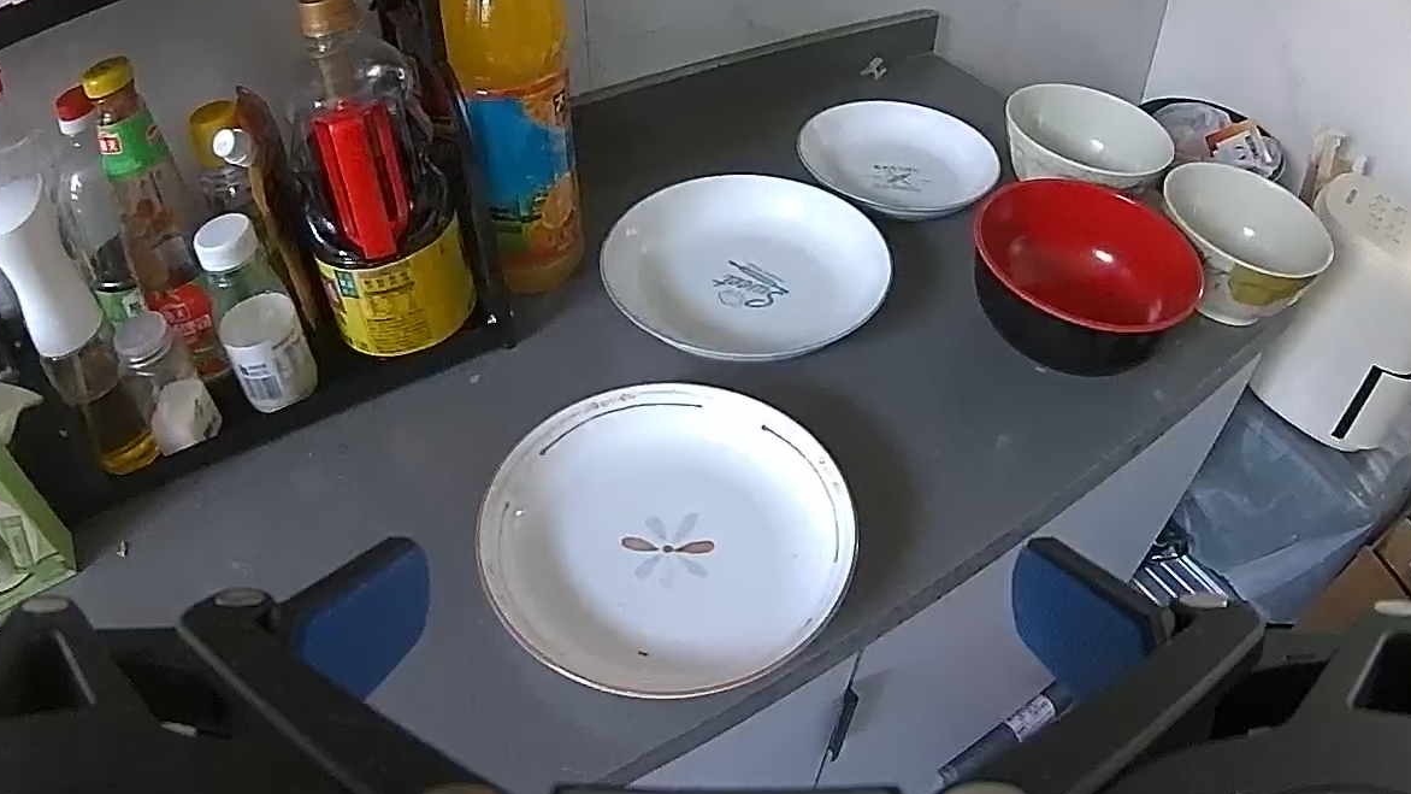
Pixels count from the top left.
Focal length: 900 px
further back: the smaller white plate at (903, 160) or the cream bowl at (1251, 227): the smaller white plate
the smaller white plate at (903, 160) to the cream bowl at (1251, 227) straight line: 0.331 metres
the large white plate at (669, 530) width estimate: 0.209 metres
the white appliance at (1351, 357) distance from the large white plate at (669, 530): 0.795 metres
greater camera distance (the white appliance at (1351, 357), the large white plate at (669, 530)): the white appliance
